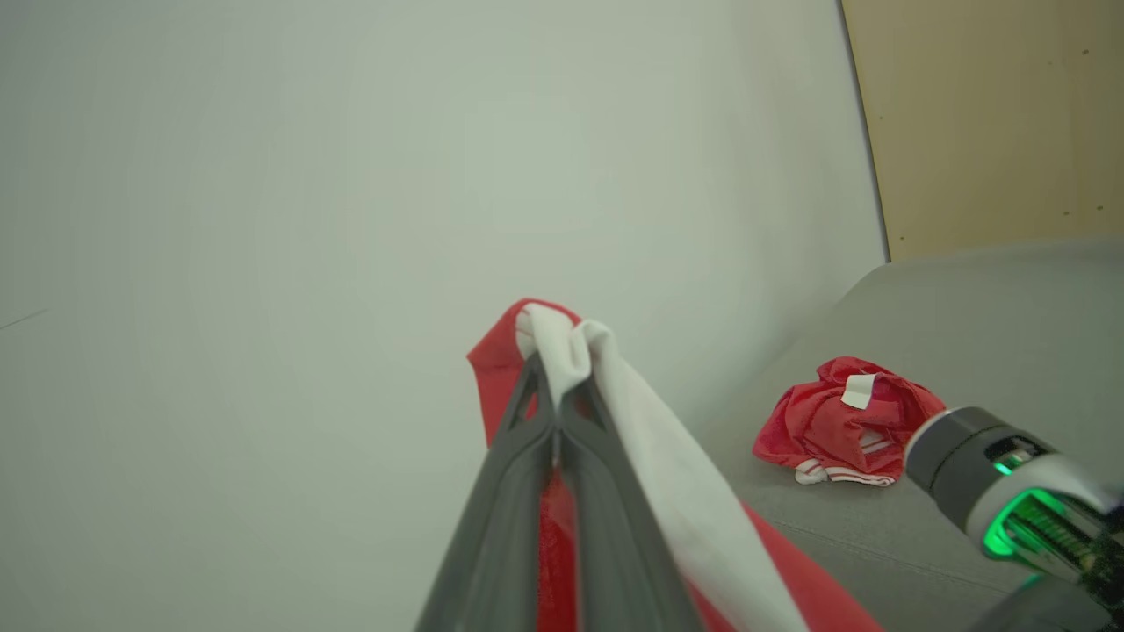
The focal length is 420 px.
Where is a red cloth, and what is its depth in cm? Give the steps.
Location: (817, 428)
Edge pixels: (827, 470), (878, 366)
Apparent size = sqrt((878 - 827)^2 + (470 - 366)^2) = 116 px
True size ≈ 13.5 cm
Distance = focal length * true size / apparent size = 420 * 13.5 / 116 = 48.9 cm
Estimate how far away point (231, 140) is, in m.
0.51
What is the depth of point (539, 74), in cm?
74.5
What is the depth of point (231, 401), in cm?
52.4
